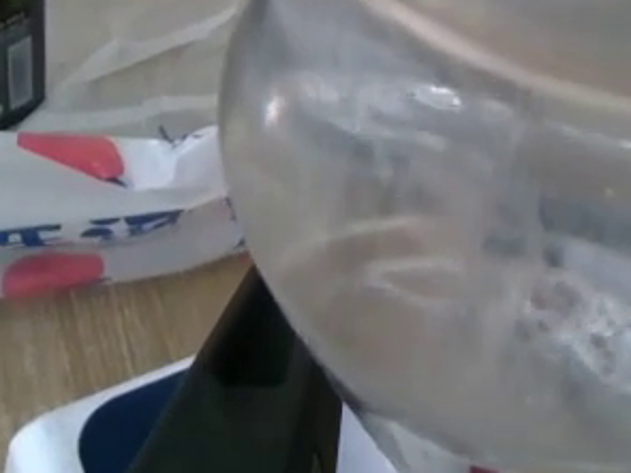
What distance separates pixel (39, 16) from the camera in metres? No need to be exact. ~0.27 m.
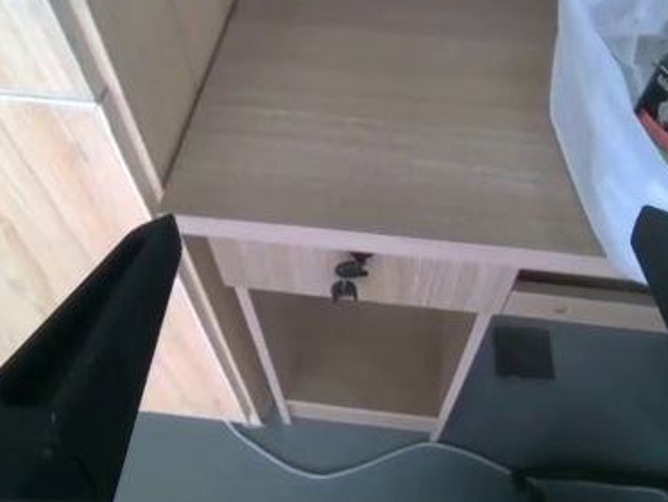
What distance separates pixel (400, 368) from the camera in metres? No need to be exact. ~1.06 m.
